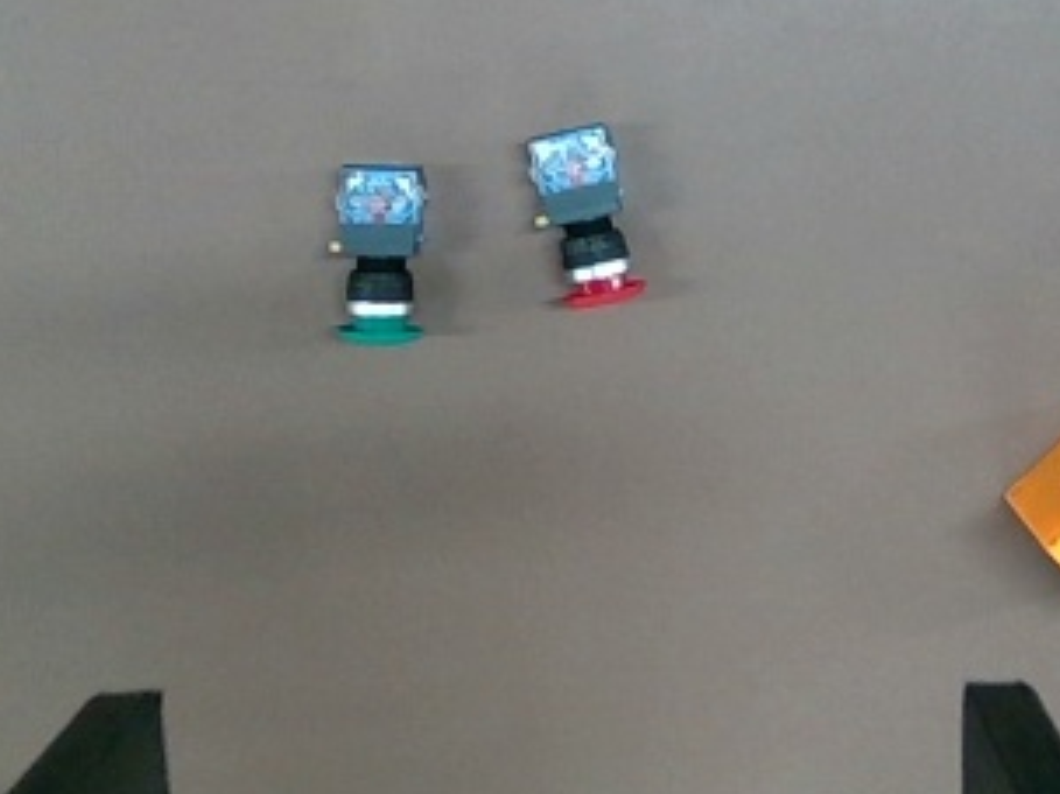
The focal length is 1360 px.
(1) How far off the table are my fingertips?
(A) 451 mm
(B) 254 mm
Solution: A
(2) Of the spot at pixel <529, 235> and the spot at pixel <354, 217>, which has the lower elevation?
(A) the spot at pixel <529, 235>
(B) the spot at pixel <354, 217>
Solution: A
